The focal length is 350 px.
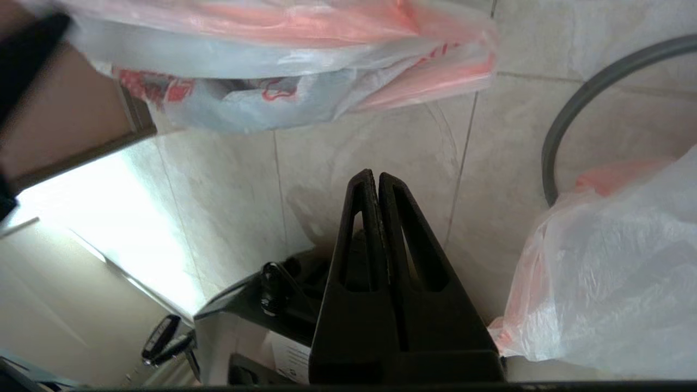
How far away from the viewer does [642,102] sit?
0.346 m

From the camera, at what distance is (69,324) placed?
1090 millimetres

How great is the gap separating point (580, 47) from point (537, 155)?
124 mm

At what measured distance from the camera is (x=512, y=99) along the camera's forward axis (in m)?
0.400

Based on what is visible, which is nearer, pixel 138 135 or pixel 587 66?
pixel 587 66

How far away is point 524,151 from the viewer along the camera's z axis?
1.389 ft

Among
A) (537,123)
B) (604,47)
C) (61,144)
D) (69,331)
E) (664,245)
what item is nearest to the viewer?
(664,245)

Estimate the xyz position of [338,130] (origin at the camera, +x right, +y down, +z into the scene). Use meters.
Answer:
(-0.015, -0.099, 0.521)

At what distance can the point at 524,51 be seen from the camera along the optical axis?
0.371 meters

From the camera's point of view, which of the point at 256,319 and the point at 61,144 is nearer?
the point at 256,319

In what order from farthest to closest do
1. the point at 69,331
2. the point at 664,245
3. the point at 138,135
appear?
the point at 69,331, the point at 138,135, the point at 664,245

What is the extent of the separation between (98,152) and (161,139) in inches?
4.69

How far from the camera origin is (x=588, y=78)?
0.357 metres

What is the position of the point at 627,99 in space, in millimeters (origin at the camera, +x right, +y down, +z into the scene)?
(285, -100, 351)

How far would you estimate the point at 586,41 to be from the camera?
13.49 inches

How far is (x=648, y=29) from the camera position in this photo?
1.045 feet

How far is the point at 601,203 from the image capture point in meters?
0.211

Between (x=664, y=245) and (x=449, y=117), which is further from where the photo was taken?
(x=449, y=117)

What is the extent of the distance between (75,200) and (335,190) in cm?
94.9

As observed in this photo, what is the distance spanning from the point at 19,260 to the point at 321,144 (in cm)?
119.9

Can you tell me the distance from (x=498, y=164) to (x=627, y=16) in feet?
0.623

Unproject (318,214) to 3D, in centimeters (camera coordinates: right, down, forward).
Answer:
(-5.4, 3.2, 63.1)

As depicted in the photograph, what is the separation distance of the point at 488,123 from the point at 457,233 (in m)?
0.175
